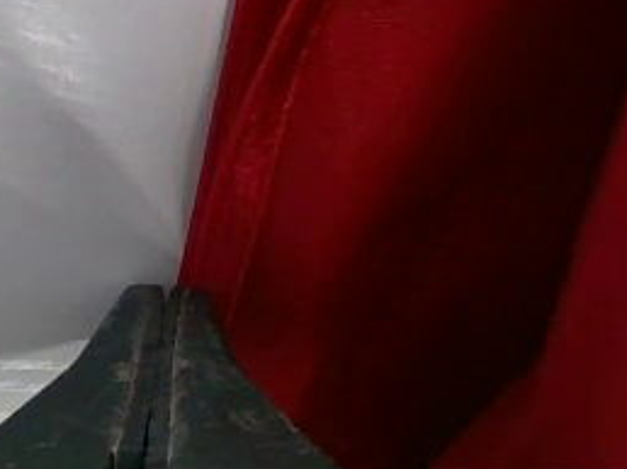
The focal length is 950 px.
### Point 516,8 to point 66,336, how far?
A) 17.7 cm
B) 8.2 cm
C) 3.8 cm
B

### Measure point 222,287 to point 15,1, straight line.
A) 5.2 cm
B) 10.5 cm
A

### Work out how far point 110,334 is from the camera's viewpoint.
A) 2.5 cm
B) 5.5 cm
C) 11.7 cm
C

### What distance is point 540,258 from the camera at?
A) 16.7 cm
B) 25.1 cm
A

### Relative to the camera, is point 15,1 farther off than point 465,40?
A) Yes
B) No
B

